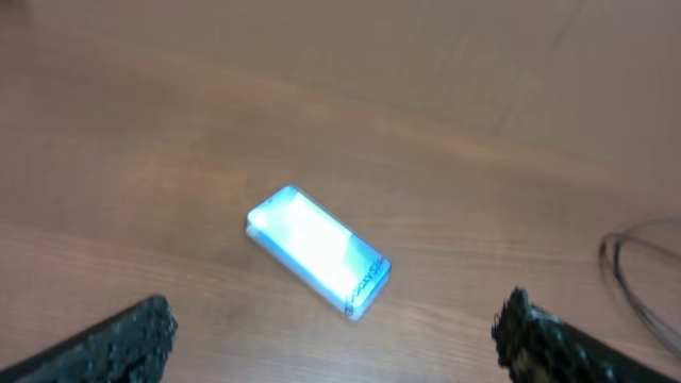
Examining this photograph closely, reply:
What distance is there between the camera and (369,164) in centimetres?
49.6

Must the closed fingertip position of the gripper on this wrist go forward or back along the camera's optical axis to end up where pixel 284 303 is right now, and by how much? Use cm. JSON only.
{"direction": "forward", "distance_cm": 23.2}

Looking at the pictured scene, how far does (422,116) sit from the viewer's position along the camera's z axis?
0.622 m

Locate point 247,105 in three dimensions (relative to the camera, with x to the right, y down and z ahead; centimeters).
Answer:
(-14.2, -13.0, 52.1)

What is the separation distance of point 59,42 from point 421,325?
25.46 inches

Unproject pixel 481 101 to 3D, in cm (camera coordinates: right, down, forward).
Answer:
(24.6, -16.0, 60.7)

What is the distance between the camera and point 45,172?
0.360m

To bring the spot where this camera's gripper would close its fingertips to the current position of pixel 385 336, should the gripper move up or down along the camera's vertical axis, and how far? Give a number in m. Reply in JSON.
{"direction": "down", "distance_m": 0.104}

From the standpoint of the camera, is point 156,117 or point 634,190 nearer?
point 156,117

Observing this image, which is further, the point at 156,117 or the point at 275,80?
the point at 275,80

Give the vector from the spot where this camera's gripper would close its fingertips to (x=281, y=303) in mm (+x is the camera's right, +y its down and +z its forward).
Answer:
(-56, 72, 231)

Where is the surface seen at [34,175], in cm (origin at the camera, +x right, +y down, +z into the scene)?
(-31.9, -1.8, 35.6)

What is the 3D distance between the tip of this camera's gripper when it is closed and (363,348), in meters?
0.248

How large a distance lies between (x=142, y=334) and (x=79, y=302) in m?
0.274

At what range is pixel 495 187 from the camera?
531 millimetres

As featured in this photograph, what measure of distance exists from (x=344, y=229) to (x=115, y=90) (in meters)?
0.371

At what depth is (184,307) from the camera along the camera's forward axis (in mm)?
303

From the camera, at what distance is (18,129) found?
39.0cm

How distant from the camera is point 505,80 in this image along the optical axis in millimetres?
576

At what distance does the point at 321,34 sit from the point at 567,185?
19.01 inches

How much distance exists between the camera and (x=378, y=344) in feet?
1.059

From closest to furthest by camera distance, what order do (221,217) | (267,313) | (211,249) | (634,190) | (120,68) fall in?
(267,313) → (211,249) → (221,217) → (120,68) → (634,190)

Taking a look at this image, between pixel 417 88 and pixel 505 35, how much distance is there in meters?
0.153

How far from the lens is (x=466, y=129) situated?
24.85 inches

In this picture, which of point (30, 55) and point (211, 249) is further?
point (30, 55)

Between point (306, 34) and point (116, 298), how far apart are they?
448 mm

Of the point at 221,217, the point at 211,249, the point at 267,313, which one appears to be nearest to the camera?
the point at 267,313
